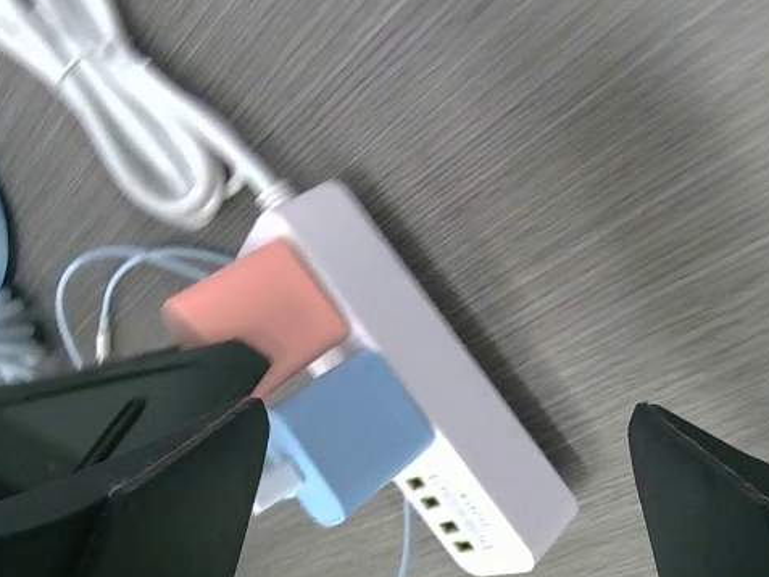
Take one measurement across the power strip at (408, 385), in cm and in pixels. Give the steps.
True size: about 15.1 cm
Endpoints: (277, 205), (536, 560)
Size in the image = sqrt((536 - 277)^2 + (560 - 205)^2) = 439 px
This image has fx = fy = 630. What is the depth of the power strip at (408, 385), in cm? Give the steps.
Distance from the camera = focal length * true size / size in the image = 630 * 15.1 / 439 = 21.7 cm
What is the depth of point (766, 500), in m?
0.085
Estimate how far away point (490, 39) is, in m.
0.210
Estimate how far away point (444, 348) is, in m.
0.226
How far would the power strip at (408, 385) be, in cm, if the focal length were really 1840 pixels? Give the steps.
Distance from the camera = focal length * true size / size in the image = 1840 * 15.1 / 439 = 63.3 cm
